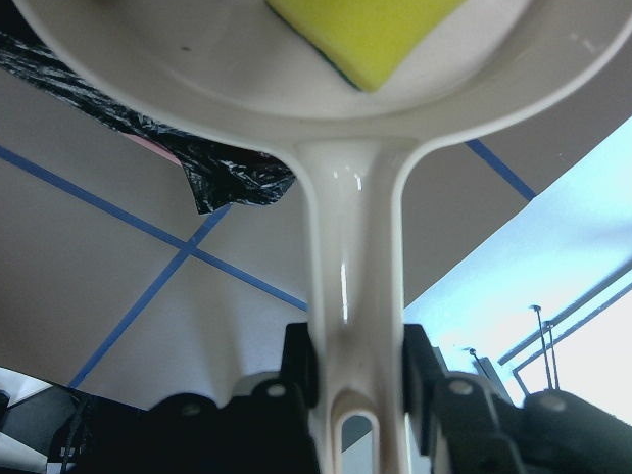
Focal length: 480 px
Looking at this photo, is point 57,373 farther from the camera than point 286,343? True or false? true
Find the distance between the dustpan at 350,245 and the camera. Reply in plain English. It's 14.8 cm away.
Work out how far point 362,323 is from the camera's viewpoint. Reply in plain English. Somewhere near 14.7 cm.
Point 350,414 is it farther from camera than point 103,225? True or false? false
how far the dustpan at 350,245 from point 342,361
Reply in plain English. Looks like 3.6 cm.
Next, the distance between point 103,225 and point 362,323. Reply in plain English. About 33.9 cm, straight-line.
